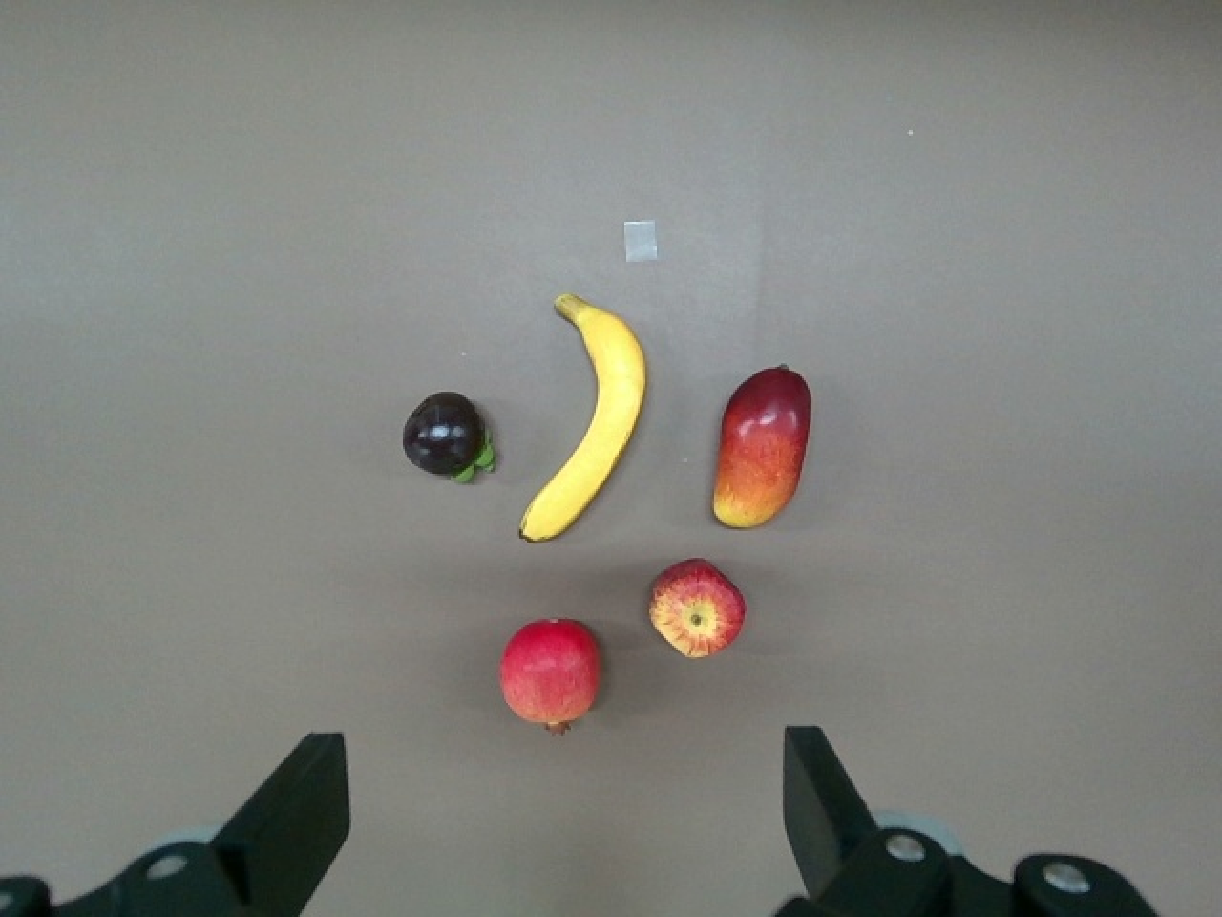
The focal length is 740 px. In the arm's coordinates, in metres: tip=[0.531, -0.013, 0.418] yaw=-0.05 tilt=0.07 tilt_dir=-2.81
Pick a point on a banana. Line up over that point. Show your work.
Banana: pixel (600, 421)
Where the gripper would land: (638, 484)
Gap right in the picture ≈ -0.026 m
Gap up in the picture ≈ 0.053 m
Picture right, in the arm's axes = (cos(yaw), sin(yaw)) = (cos(-0.05), sin(-0.05)) = (0.999, -0.050)
Picture up, in the arm's axes = (-sin(yaw), cos(yaw)) = (0.050, 0.999)
Move = gap right × picture right + gap up × picture up = -0.026 × (0.999, -0.050) + 0.053 × (0.050, 0.999) = (-0.023, 0.054) m
New position = tip + move = (0.531, -0.013) + (-0.023, 0.054) = (0.508, 0.041) m
Length of the move = √((-0.023)² + 0.054²) = 0.059 m
Lined up already (within 0.02 m)? 0.059 ≥ 0.02, so no
